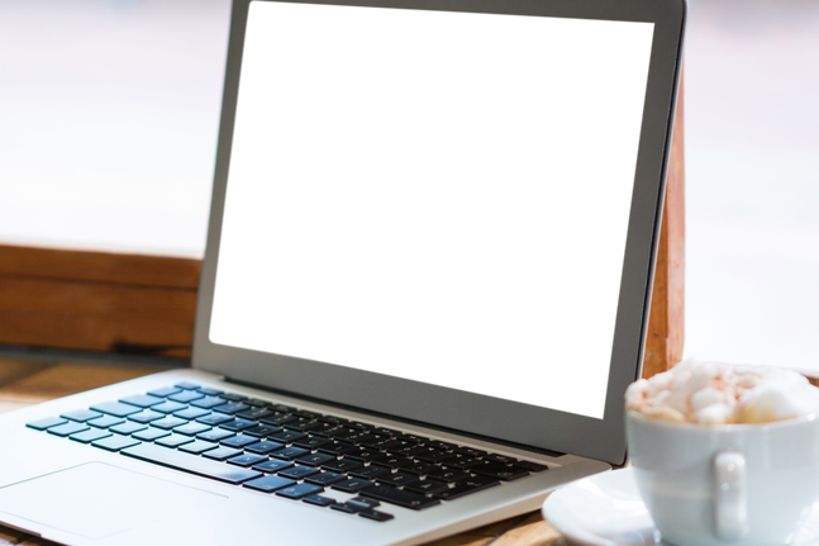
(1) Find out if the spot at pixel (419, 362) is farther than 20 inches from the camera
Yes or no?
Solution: Yes.
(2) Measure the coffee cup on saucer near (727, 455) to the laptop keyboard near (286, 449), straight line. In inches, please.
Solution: 9.9
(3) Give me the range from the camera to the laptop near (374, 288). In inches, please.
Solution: 42.0
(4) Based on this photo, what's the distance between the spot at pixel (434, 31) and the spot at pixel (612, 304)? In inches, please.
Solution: 6.8
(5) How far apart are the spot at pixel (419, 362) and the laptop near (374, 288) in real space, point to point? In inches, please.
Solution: 1.9
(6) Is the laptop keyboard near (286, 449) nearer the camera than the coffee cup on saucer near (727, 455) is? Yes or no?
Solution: No.
